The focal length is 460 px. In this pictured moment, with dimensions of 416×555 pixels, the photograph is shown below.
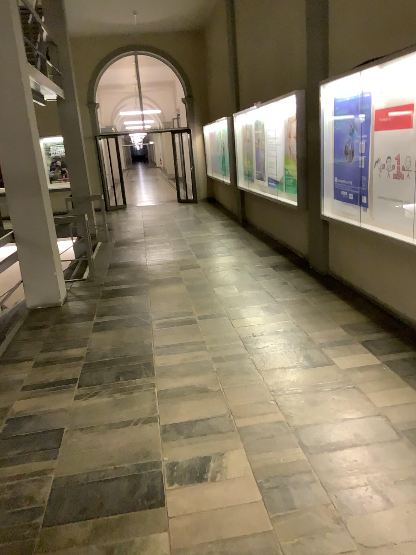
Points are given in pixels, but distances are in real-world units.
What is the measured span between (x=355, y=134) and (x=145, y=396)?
123 inches

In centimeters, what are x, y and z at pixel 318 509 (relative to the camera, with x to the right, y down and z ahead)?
(50, 107, 207)

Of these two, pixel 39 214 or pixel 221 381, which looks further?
pixel 39 214

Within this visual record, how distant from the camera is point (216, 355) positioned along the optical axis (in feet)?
12.1

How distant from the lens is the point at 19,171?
4.89 metres

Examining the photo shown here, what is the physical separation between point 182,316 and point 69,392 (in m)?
1.53

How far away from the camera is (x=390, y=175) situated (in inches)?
155

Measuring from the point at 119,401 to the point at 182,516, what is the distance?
1159mm

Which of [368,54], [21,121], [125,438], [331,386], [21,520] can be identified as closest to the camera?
[21,520]

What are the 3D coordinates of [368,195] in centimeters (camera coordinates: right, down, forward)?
(153, -72, 434)

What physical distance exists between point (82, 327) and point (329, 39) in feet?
13.0

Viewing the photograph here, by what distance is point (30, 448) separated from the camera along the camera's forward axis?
268 centimetres

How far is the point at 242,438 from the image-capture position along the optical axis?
2621 mm

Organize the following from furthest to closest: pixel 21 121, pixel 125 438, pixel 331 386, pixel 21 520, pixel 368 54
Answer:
1. pixel 21 121
2. pixel 368 54
3. pixel 331 386
4. pixel 125 438
5. pixel 21 520

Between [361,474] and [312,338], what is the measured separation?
1679 mm

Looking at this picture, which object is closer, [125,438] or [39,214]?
[125,438]

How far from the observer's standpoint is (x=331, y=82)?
15.4 ft

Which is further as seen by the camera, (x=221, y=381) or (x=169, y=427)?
(x=221, y=381)

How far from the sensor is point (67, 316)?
4816mm

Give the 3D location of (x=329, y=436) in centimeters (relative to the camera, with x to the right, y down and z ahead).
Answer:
(69, 92, 257)

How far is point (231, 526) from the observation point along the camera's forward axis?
202 centimetres

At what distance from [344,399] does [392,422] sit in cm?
34

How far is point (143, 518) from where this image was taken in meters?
2.10
